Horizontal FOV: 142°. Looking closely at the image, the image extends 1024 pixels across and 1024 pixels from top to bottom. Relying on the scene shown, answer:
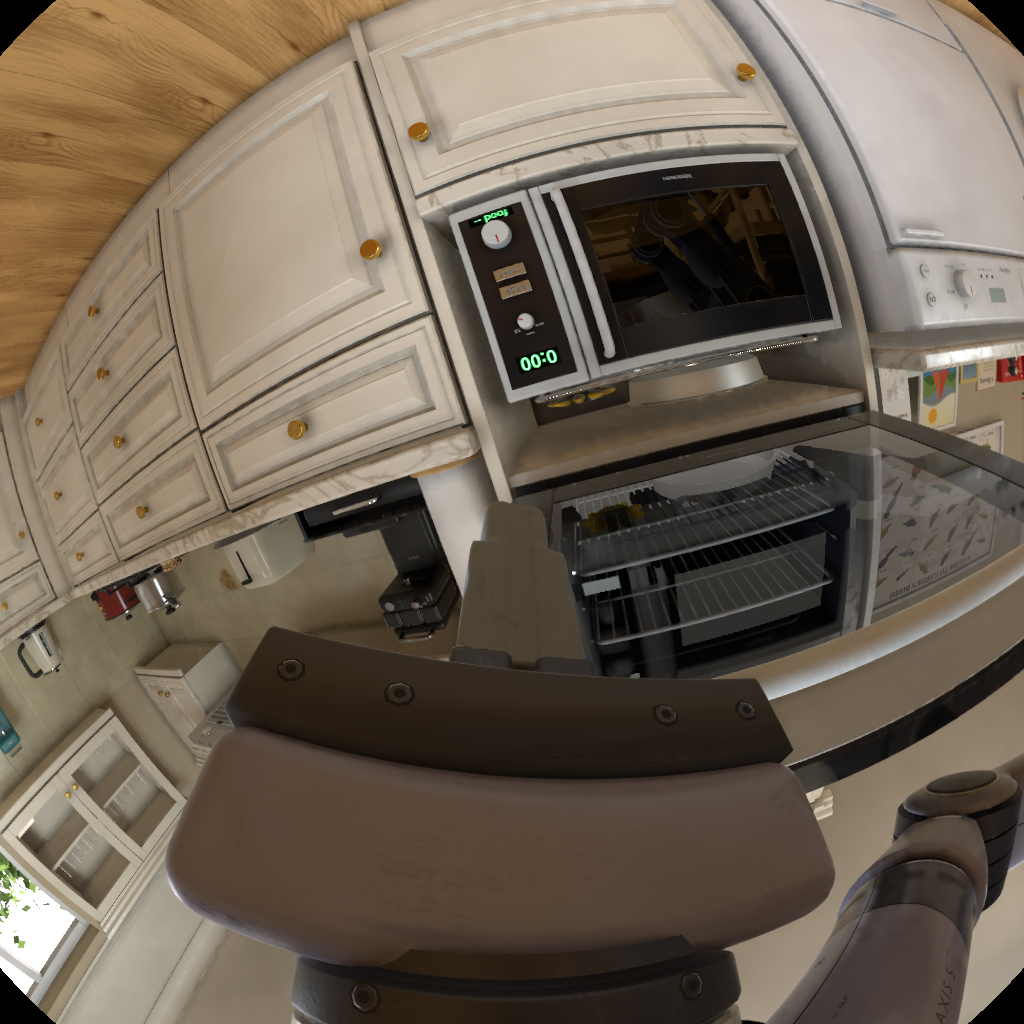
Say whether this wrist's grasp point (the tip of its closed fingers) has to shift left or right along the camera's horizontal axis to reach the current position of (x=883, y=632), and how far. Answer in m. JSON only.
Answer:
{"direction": "right", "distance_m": 0.140}

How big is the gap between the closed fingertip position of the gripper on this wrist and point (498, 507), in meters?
0.017

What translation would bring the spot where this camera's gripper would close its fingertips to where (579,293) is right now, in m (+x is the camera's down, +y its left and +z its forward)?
(-0.282, -0.085, 0.309)

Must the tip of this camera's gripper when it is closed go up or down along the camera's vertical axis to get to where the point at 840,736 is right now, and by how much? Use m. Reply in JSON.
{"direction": "down", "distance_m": 0.082}

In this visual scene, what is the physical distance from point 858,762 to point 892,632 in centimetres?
6.5

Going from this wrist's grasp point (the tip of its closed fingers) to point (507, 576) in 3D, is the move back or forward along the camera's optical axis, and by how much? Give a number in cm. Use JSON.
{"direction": "back", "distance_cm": 4.8}

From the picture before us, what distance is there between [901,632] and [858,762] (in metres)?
0.064

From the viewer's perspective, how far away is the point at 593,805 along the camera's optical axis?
4.4 centimetres

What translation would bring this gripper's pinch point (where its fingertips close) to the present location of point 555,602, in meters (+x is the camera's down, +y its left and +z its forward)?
(0.013, -0.011, -0.054)

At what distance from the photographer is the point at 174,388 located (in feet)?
1.941

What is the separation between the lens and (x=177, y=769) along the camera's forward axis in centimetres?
147.7

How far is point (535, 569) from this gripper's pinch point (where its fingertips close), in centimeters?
4.4

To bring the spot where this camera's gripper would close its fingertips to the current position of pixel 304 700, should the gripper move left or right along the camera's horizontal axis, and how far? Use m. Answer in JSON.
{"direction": "left", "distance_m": 0.029}

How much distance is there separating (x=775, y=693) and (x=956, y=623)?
136 millimetres

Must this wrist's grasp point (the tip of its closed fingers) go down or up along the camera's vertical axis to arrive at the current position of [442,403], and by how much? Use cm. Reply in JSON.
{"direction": "up", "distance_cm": 15.4}

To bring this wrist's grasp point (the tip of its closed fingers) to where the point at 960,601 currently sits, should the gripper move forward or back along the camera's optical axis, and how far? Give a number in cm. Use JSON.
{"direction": "back", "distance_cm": 5.9}

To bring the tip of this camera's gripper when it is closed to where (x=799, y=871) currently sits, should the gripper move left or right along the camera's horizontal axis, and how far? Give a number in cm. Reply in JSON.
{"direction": "right", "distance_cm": 4.1}

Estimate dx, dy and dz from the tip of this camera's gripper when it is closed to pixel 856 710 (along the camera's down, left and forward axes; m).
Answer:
(0.076, -0.148, -0.035)

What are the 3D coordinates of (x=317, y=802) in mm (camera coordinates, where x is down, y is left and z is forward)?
(35, 23, 37)

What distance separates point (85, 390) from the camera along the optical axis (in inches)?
24.73
